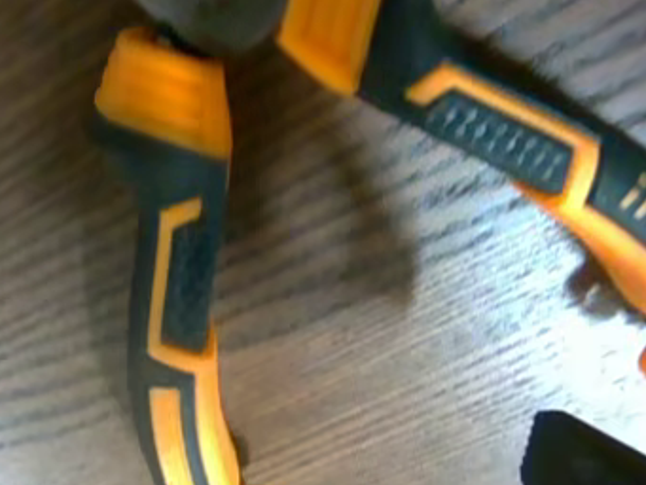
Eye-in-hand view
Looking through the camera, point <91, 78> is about 9.5 centimeters away.
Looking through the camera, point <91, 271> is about 11.0 centimeters away.
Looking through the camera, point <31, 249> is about 10.6 centimeters away.
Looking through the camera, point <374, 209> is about 11.1 centimeters away.
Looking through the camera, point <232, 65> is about 9.8 centimeters away.
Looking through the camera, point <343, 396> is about 12.9 centimeters away.
